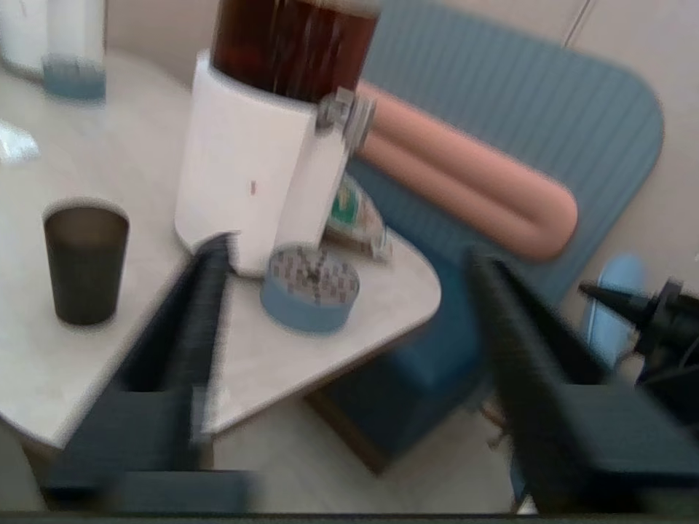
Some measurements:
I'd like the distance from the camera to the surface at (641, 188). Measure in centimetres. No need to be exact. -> around 120 cm
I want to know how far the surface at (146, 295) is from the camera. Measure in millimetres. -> around 551 mm
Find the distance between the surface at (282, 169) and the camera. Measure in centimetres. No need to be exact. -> around 53 cm
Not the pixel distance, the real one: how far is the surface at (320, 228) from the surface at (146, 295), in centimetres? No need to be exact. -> around 24 cm
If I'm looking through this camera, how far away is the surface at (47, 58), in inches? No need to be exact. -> around 37 in
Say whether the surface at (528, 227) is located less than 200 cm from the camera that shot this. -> yep
